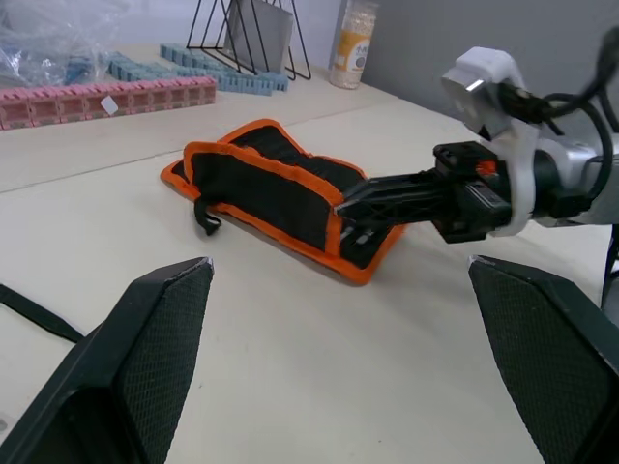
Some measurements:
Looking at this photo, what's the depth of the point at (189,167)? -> 31.2 centimeters
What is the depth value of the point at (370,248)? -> 28.0 centimeters
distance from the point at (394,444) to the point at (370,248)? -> 13.7 centimeters
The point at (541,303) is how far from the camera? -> 7.1 centimeters
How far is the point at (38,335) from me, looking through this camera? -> 18.2 centimeters
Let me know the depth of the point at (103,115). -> 39.4 centimeters
